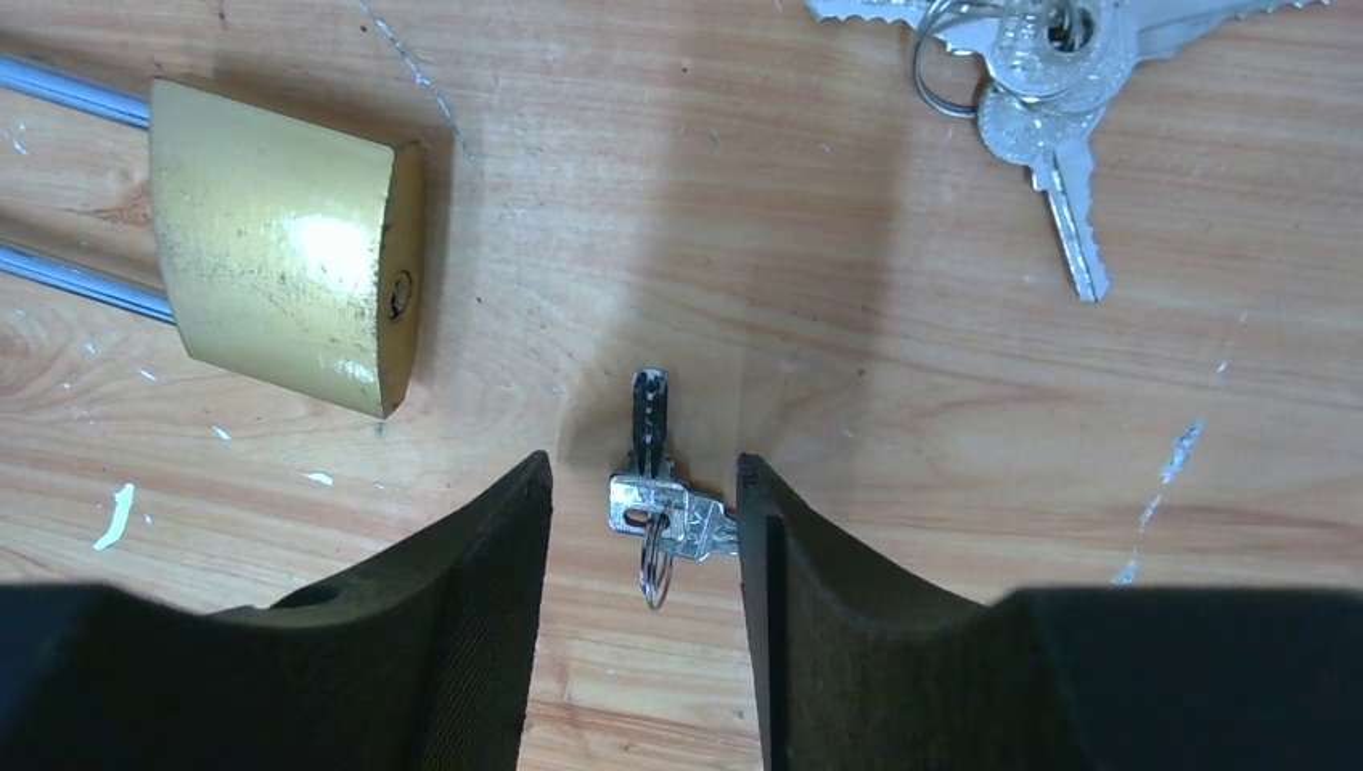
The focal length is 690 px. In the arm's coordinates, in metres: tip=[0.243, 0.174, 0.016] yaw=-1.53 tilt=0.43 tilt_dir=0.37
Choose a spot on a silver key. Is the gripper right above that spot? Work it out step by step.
Silver key: at (1034, 137)
Spot straight below the gripper: (649, 467)
Gap right in the picture ~ 0.064 m
Gap up in the picture ~ 0.069 m
Picture right, in the arm's axes = (cos(yaw), sin(yaw)) = (cos(-1.53), sin(-1.53)) = (0.041, -0.999)
Picture up, in the arm's axes = (-sin(yaw), cos(yaw)) = (0.999, 0.041)
Move = gap right * picture right + gap up * picture up = 0.064 * (0.041, -0.999) + 0.069 * (0.999, 0.041) = (0.072, -0.061) m
New position = tip + move = (0.243, 0.174) + (0.072, -0.061) = (0.315, 0.113) m
Length of the move = sqrt(0.072**2 + (-0.061)**2) = 0.094 m
Lined up (within 0.02 m)? 0.094 >= 0.02, so no
